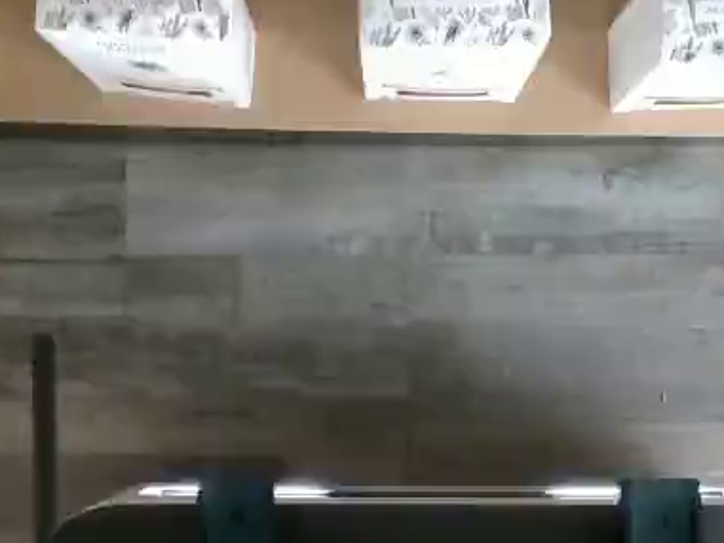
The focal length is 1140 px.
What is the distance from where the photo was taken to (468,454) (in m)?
0.980

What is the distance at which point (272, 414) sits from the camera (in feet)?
3.238

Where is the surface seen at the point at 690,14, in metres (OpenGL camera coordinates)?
(0.209, 0.163, -0.744)

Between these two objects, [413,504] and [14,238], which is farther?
[14,238]

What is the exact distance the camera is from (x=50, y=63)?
940 mm

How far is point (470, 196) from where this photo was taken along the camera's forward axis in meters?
0.995

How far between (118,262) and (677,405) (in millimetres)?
498

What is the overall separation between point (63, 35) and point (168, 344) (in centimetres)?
32.1

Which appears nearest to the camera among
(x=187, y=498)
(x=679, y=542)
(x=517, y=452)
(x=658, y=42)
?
(x=679, y=542)

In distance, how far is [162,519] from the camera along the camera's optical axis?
2.119ft

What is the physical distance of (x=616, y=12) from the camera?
93.4 cm

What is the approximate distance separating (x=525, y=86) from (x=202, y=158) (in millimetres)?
284

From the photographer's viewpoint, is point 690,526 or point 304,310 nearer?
point 690,526

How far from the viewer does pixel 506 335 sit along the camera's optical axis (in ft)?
3.235

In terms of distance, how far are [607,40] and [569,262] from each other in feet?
0.612

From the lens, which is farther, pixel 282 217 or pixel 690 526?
pixel 282 217

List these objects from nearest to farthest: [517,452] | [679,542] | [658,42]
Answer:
1. [679,542]
2. [658,42]
3. [517,452]

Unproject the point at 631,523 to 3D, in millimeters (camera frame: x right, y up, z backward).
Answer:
(142, -132, -597)

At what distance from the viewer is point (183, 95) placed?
91.7 centimetres

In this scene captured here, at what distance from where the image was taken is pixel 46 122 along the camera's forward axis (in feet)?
3.076

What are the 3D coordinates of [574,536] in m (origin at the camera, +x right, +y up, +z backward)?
(0.118, -0.146, -0.627)

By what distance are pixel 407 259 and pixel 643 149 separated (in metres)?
0.223
